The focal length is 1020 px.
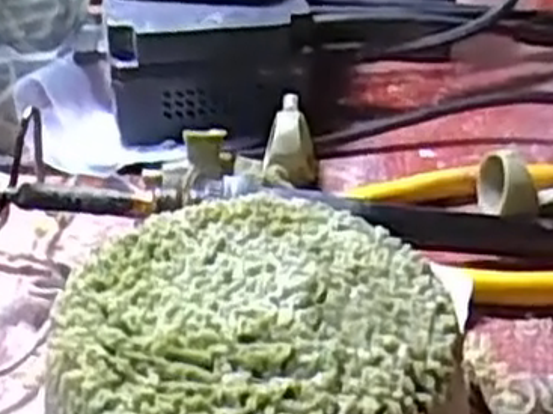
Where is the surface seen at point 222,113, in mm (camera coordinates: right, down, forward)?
(-21, -36, 394)

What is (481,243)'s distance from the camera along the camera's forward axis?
0.333 meters

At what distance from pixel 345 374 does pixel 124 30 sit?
0.191 m

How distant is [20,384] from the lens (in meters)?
0.296

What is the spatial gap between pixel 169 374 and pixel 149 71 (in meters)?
0.169

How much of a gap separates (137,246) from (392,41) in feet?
0.600

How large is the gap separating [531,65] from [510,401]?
8.34 inches

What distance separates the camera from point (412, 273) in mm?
270

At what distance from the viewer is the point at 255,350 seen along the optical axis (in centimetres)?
24.1

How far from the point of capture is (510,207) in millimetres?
348

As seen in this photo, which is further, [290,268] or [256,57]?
[256,57]

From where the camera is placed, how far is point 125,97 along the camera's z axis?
38.4 centimetres

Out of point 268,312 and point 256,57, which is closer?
point 268,312

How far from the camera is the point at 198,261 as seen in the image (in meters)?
0.269

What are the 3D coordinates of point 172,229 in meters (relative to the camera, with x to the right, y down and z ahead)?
(-0.029, 0.006, 0.280)

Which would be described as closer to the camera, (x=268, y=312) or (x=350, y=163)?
(x=268, y=312)

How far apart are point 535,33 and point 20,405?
11.10 inches

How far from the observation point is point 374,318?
0.826ft

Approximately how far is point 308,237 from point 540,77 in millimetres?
215

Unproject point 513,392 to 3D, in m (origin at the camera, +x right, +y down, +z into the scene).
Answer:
(0.066, 0.052, 0.291)

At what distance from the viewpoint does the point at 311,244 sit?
27.8 cm
